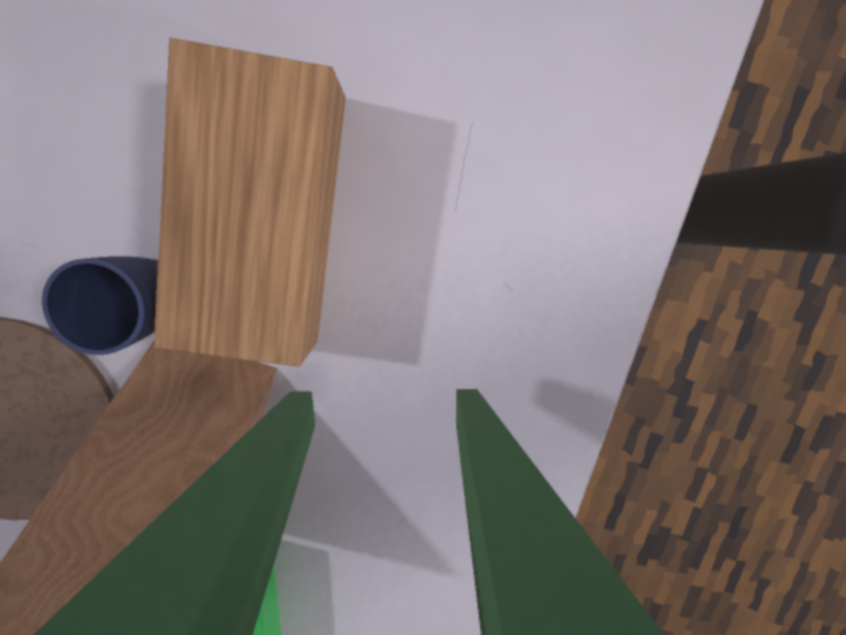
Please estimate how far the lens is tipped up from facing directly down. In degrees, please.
~12°
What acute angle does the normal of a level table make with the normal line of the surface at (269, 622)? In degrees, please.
~89°
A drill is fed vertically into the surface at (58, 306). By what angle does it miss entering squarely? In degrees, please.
~89°
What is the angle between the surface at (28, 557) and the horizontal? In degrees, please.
~50°
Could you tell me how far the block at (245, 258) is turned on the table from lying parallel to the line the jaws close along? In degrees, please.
~81°
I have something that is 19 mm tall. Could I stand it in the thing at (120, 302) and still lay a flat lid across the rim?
yep
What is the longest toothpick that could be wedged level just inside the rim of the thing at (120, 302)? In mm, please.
~31 mm
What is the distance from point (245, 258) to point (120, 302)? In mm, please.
~76 mm
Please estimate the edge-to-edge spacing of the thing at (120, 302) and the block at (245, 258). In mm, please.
~5 mm
